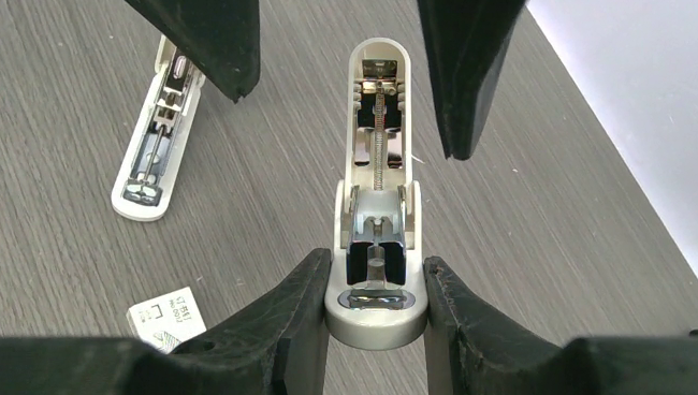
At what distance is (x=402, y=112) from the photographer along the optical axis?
0.166 meters

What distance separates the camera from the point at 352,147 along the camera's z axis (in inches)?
6.37

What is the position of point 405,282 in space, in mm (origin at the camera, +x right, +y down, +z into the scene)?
(15, 23, 124)

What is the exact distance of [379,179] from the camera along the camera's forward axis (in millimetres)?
158

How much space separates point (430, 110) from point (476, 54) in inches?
14.20

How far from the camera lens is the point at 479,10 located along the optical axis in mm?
71

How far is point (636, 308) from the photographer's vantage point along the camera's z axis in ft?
1.437

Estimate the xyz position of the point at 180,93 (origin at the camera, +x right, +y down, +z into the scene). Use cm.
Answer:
(-10.0, -6.2, 28.8)

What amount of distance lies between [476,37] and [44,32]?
0.316 metres

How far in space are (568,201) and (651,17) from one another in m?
0.256

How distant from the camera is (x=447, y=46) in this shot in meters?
0.080

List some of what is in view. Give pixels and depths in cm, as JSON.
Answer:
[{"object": "shorter white stapler", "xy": [377, 167], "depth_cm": 16.0}]

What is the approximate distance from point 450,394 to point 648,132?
0.594 metres

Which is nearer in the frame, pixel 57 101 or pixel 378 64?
pixel 378 64

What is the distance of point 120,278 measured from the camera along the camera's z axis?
25.7 cm

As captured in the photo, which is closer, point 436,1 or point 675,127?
point 436,1

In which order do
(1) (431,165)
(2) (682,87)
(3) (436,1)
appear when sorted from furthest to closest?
(2) (682,87), (1) (431,165), (3) (436,1)

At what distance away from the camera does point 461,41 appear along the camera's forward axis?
7.8cm
